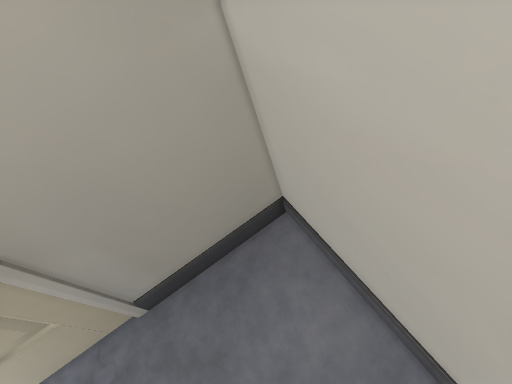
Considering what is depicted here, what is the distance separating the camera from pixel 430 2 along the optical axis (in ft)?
0.64

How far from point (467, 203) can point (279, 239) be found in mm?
815

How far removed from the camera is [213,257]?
1.04 meters

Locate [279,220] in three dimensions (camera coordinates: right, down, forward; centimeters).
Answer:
(10.0, 12.2, 111.0)

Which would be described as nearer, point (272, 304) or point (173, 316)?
point (272, 304)

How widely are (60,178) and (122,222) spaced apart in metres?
0.20

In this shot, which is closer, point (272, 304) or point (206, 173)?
point (206, 173)

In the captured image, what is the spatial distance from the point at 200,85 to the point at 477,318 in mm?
655

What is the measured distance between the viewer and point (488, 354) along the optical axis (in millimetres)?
425

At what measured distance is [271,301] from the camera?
93.7 centimetres

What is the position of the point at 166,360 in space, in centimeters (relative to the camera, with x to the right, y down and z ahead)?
(-31.7, 59.6, 92.0)

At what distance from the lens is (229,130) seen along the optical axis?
70.4 centimetres

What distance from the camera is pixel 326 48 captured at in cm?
32.2

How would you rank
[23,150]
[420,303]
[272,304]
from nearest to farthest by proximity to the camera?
[23,150] < [420,303] < [272,304]

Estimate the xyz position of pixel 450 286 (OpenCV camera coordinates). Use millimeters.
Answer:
(300, 146, 402)

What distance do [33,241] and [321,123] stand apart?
0.69 meters

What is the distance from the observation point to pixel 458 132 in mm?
239

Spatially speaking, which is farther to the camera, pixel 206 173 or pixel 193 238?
pixel 193 238

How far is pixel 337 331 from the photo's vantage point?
835 millimetres

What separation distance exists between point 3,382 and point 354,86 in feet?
4.43

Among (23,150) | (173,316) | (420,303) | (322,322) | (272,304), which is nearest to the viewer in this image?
(23,150)

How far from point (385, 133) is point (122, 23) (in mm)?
459

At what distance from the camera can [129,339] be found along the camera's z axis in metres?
0.99
